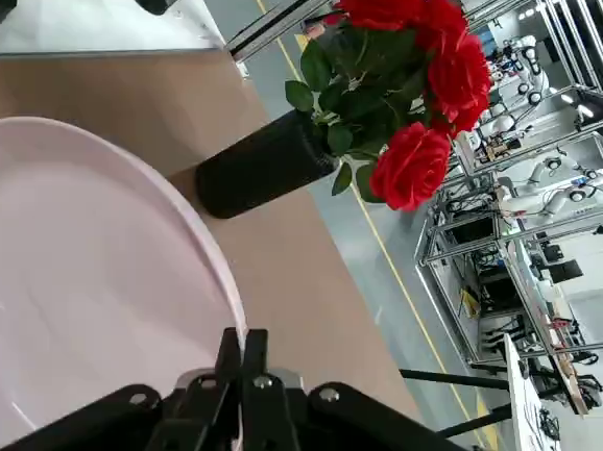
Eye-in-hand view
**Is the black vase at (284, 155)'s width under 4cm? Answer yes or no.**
no

